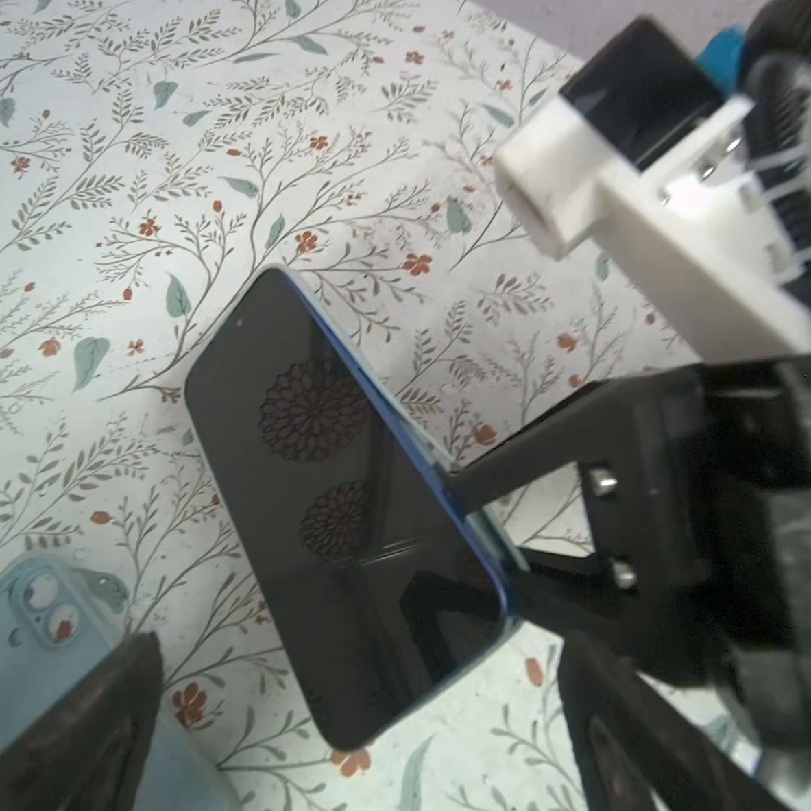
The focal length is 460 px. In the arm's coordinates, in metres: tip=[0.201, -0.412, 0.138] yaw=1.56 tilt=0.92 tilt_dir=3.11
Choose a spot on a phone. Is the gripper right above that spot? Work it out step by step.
Phone: pixel (378, 569)
Going straight down, the gripper lands at: (351, 654)
Error right in the image ≈ 0.008 m
Error up in the image ≈ 0.022 m
Image right, in the arm's axes = (cos(yaw), sin(yaw)) = (cos(1.56), sin(1.56)) = (0.011, 1.000)
Image up, in the arm's axes = (-sin(yaw), cos(yaw)) = (-1.000, 0.011)
Move = error right · image right + error up · image up = 0.008 · (0.011, 1.000) + 0.022 · (-1.000, 0.011) = (-0.022, 0.008) m
Target = tip + move = (0.201, -0.412) + (-0.022, 0.008) = (0.179, -0.404) m
Length of the move = √((-0.022)² + 0.008²) = 0.023 m
Lined up (within 0.02 m)? 0.023 ≥ 0.02, so no
